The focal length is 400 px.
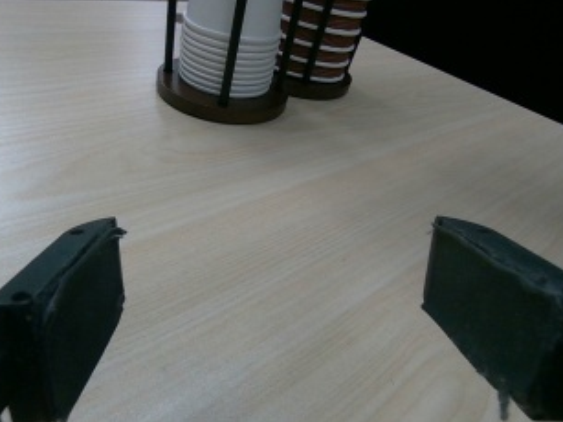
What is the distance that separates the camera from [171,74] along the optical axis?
304 millimetres

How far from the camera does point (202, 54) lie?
278 millimetres

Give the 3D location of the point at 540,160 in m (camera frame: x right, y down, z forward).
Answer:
(0.225, -0.044, 0.369)

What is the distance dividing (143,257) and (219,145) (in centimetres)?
11.2

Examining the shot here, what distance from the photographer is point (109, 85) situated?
0.963 feet

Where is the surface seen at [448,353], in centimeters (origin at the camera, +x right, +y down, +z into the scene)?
(6.8, 5.9, 17.1)

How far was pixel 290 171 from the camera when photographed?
10.07 inches

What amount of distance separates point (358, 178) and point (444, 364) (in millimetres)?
132

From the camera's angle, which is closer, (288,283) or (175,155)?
(288,283)

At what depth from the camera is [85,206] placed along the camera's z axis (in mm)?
185

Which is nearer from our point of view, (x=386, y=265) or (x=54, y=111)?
(x=386, y=265)

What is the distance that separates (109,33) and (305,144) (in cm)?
24.9

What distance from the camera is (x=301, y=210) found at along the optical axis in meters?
0.225

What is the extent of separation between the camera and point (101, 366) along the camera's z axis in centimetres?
12.8

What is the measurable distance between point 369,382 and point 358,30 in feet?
0.984

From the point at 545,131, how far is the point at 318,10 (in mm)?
284

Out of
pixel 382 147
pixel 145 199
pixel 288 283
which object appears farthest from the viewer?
pixel 382 147

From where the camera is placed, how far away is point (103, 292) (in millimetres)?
81

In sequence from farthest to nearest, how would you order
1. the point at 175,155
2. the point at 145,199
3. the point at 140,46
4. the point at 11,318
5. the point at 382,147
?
the point at 140,46 > the point at 382,147 > the point at 175,155 > the point at 145,199 > the point at 11,318

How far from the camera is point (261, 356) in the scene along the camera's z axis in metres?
0.147

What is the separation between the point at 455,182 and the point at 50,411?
0.953 ft

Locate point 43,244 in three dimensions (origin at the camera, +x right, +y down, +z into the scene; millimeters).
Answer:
(-102, 15, 161)

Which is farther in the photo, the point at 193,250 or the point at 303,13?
the point at 303,13
